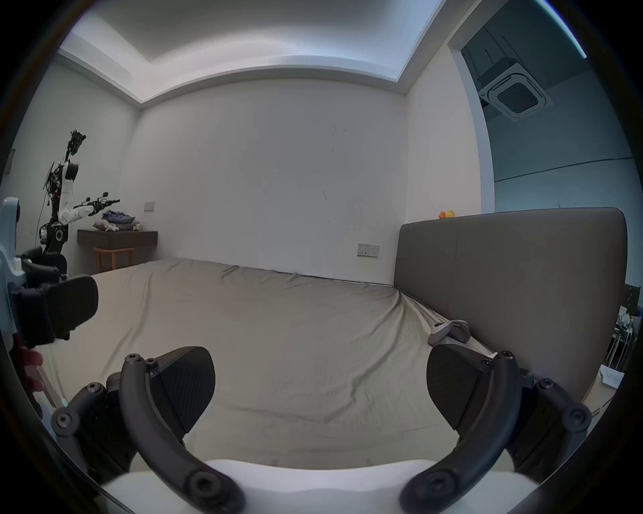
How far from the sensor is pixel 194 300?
69.0cm

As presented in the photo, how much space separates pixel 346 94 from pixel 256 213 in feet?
4.52

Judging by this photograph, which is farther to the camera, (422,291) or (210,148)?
(210,148)

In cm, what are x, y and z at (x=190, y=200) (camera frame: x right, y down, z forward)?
(-117.6, -50.7, 138.9)

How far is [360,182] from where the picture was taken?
1420 millimetres

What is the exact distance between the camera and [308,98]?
4.325ft

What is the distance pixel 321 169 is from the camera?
1.40 meters

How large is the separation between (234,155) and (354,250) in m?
1.29

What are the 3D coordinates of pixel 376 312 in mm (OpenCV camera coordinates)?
(254, 258, 838)

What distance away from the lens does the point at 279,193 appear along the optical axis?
1414mm

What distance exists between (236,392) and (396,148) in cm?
182.7

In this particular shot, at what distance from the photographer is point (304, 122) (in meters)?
1.35

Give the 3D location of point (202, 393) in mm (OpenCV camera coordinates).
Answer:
(-54, 62, 61)

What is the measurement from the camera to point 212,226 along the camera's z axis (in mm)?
1423

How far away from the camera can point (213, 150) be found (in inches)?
52.88

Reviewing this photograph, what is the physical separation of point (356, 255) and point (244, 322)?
1.06 meters

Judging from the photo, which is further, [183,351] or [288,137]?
[288,137]

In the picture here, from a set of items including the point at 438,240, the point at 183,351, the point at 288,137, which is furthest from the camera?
the point at 288,137

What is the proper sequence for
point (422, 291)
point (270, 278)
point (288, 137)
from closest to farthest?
point (422, 291) → point (270, 278) → point (288, 137)

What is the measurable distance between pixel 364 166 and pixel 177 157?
1763 millimetres

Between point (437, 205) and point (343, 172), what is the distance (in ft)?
2.52

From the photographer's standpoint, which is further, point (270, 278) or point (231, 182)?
point (231, 182)

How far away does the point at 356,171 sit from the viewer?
1.41 meters
